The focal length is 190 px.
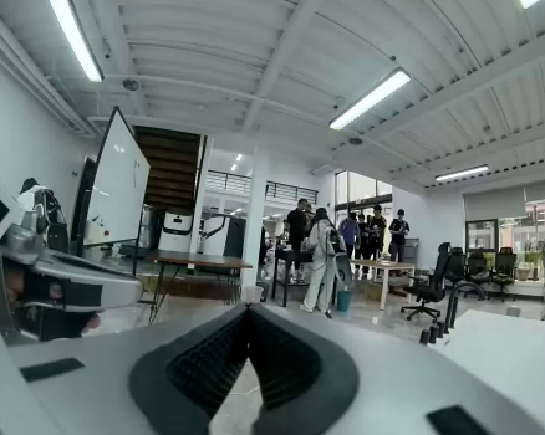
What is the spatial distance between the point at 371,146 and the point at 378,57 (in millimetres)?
1999

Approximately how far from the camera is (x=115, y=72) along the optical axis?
1.554m

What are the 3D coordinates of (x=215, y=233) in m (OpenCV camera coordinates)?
(-0.987, 0.278, 3.187)

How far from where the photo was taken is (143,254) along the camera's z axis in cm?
313.7

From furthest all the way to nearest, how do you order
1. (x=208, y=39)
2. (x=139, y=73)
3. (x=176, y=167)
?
(x=176, y=167)
(x=139, y=73)
(x=208, y=39)

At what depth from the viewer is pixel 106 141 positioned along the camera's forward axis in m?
0.816

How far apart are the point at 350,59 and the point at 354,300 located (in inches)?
149.70

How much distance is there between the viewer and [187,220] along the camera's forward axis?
11.095ft

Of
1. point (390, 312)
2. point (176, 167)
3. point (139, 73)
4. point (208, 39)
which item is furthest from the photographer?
point (176, 167)

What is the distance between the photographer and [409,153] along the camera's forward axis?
10.936ft

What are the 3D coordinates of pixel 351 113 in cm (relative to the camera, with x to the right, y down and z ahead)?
(98.4, -124.0, 206.0)

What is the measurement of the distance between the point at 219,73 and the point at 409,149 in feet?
11.786

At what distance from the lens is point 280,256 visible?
300.9 cm

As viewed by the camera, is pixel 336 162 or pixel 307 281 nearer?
pixel 307 281

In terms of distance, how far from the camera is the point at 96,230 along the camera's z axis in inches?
34.07

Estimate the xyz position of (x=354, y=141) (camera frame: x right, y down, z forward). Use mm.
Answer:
(1239, -1127, 2639)

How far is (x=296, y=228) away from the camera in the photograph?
3.838 meters

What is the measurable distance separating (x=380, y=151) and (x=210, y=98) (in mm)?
3255

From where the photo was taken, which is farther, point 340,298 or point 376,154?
point 376,154

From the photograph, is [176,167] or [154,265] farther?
[176,167]

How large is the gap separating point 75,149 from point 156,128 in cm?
220.4

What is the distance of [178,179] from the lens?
3.840 m

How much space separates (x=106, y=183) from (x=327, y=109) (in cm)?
279.5
